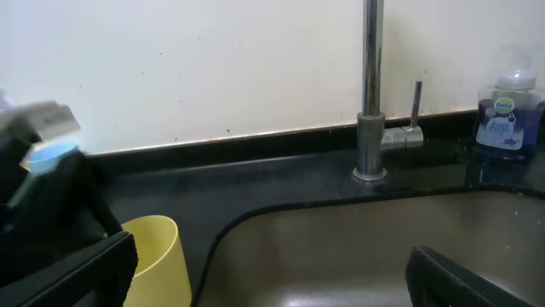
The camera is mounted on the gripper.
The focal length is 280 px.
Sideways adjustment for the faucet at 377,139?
14.3 centimeters to the right

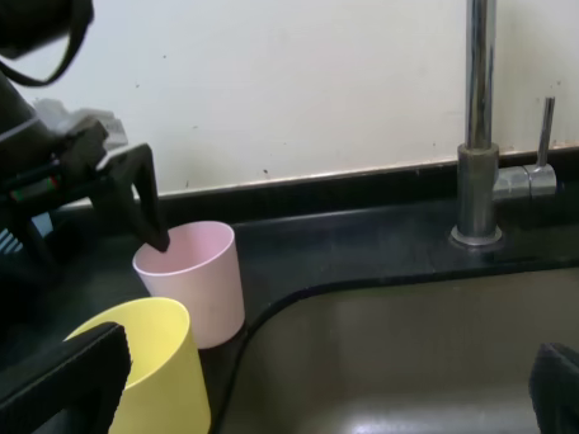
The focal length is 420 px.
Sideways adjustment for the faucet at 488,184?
14.3 centimeters to the right

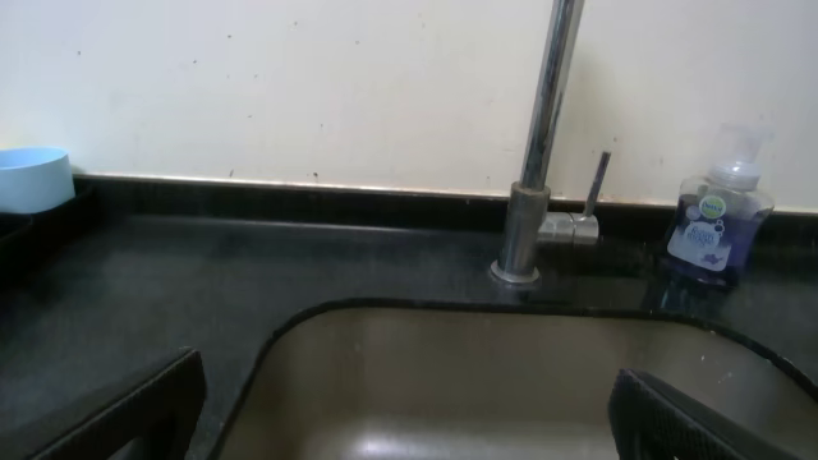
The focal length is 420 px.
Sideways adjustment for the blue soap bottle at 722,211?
30.8 centimeters to the right

